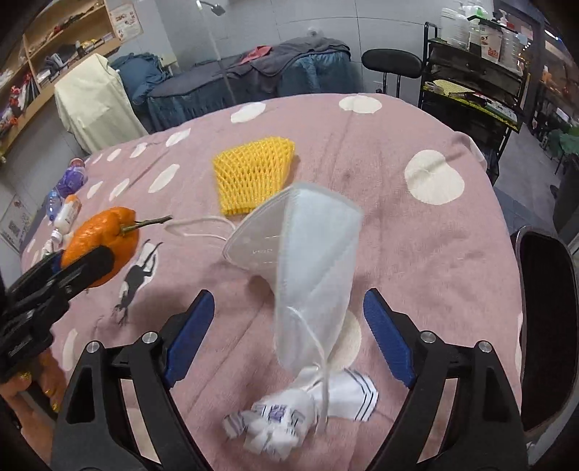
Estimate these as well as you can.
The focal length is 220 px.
Depth of the point at (246, 357) from the viewer in cm? Leave out the unit.
14.6

Depth of the point at (368, 300) from the viewer in cm? Leave out the unit.
10.7

Depth of the point at (412, 100) from the viewer in cm? Leave out the unit.
84.5

Depth of the point at (333, 226) from the viewer in cm? Leave out the unit.
11.2

Depth of the point at (159, 186) from the viewer in cm? Leave out the unit.
31.3

Depth of the point at (244, 101) from the viewer in cm? Leave out the unit.
77.9

At what distance from the camera does the point at (213, 134) appear in cm? Leave out the unit.
35.1

Give me the direct distance from the point at (368, 300) to the point at (246, 357). Answer in cm. Leave out the unit.
10.1

